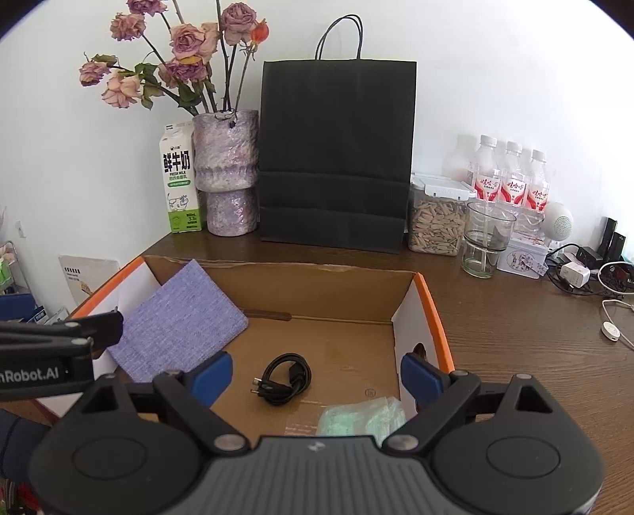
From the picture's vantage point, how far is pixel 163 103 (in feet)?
1.73

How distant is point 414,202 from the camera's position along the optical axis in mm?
461

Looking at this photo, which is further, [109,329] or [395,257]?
[395,257]

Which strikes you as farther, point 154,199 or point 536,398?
point 154,199

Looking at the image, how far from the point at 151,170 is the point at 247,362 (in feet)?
2.02

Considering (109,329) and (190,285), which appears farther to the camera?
(190,285)

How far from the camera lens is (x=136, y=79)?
33.5 cm

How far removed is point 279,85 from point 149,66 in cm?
26.2

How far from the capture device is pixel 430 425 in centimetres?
6.1

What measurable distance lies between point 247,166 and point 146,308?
0.33 m

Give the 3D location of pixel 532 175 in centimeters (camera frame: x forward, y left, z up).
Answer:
(44.1, -43.0, 22.1)

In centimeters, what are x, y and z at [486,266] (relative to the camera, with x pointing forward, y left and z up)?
(43.1, -27.9, 3.3)

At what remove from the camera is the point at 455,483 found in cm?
4.1

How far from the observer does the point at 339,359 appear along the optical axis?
289 millimetres

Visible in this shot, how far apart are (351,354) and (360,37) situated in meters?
0.51

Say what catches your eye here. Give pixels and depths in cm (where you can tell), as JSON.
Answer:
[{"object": "black cable", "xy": [283, 378]}, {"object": "cardboard box", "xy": [440, 338], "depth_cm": 20.8}]

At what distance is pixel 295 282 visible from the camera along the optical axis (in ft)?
1.05

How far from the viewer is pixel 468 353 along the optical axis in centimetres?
29.3
